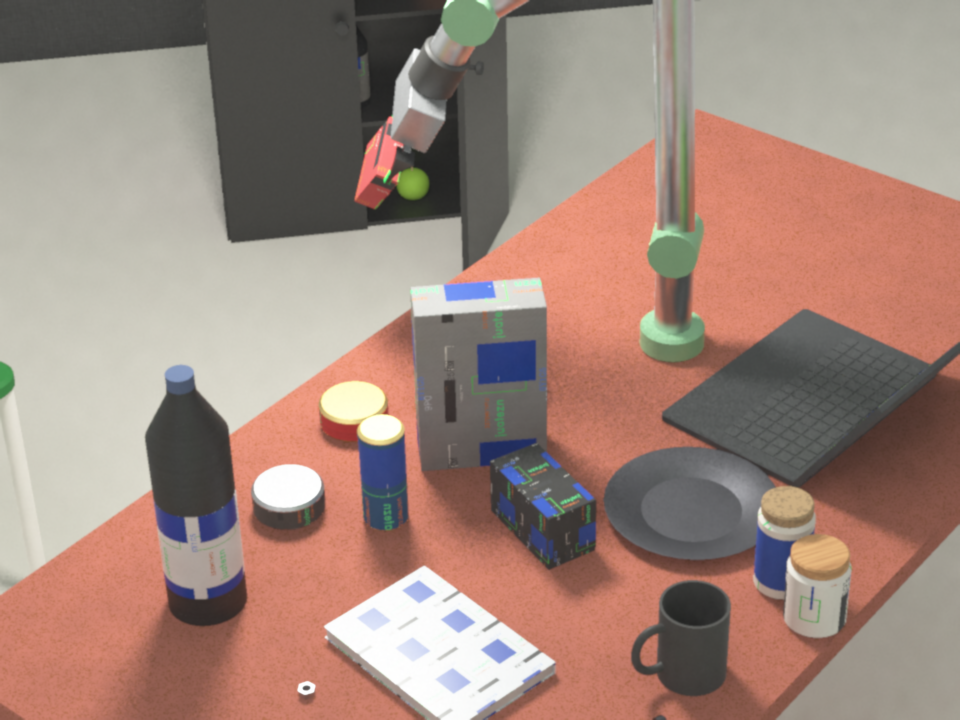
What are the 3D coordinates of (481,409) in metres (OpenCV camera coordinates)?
(0.002, 0.058, 2.492)

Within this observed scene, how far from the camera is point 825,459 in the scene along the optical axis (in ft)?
8.00

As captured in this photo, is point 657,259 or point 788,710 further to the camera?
point 788,710

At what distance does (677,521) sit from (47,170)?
264.8 cm

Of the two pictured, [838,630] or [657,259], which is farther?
[657,259]

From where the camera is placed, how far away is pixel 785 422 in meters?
2.58

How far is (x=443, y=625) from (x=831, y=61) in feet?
10.12

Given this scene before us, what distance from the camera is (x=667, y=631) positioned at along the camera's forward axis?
2.19m

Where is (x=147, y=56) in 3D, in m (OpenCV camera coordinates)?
(-0.809, -0.738, 5.166)

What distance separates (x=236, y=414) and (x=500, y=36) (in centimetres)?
93.8

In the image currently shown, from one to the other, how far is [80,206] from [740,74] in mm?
1581

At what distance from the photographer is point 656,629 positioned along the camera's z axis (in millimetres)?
2186

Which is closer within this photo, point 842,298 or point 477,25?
point 477,25

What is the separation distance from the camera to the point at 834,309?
2796 millimetres

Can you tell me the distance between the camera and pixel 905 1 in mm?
5325

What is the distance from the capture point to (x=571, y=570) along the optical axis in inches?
94.01

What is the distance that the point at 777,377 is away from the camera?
2656mm

